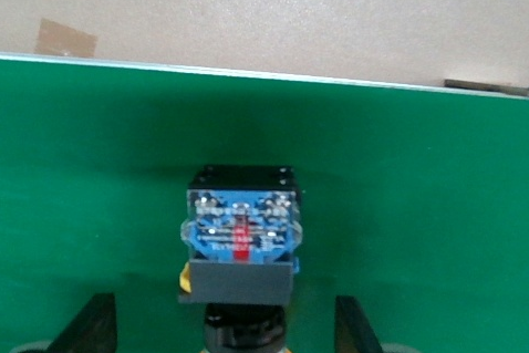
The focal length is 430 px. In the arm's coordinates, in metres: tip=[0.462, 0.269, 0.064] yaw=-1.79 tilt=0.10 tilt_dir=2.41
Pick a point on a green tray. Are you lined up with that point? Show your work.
Green tray: at (455, 208)
Where the gripper would land: (229, 311)
Offset right in the image ≈ 0.082 m
Offset up in the image ≈ 0.042 m
Image right, in the arm's axes = (cos(yaw), sin(yaw)) = (cos(-1.79), sin(-1.79)) = (-0.217, -0.976)
Image up, in the arm's axes = (-sin(yaw), cos(yaw)) = (0.976, -0.217)
Move = offset right * image right + offset up * image up = 0.082 * (-0.217, -0.976) + 0.042 * (0.976, -0.217) = (0.023, -0.089) m
Target = tip + move = (0.462, 0.269) + (0.023, -0.089) = (0.485, 0.180) m
Distance to move = sqrt(0.023^2 + (-0.089)^2) = 0.092 m
Lined up (within 0.02 m)? 0.092 >= 0.02, so no
